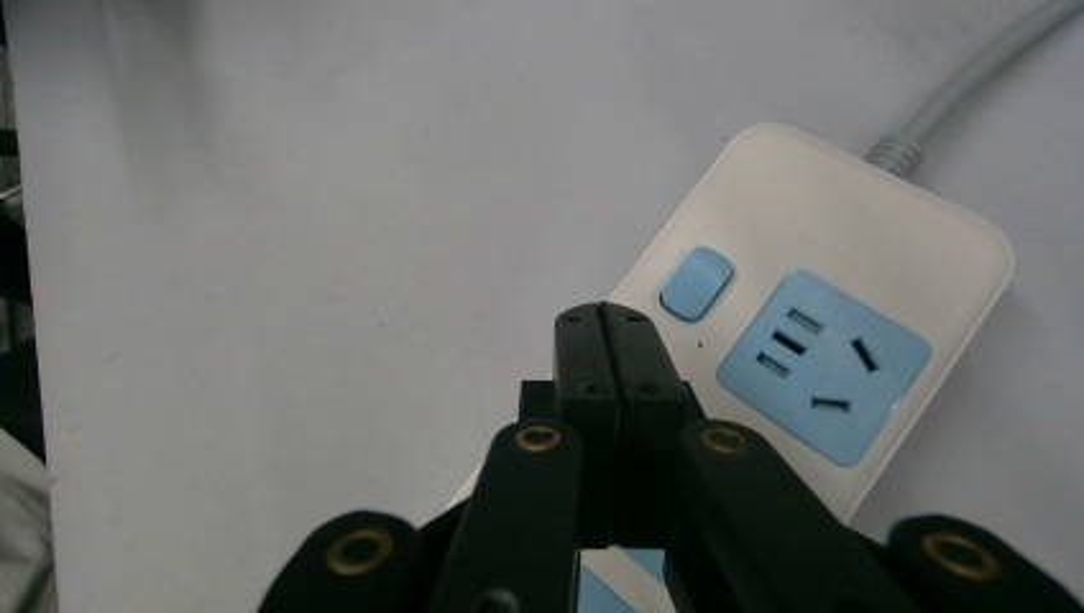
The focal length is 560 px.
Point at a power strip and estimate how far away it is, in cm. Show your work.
Pixel: (819, 279)
Endpoints: (690, 194), (935, 386)
Size in the image = √((935 - 690)² + (386 - 194)²) = 311 px
Physical size ≈ 6.9 cm
Distance = focal length × physical size / size in the image = 560 × 6.9 / 311 = 12.4 cm
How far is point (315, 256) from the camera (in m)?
0.20
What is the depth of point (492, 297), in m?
0.18
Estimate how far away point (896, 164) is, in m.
0.14
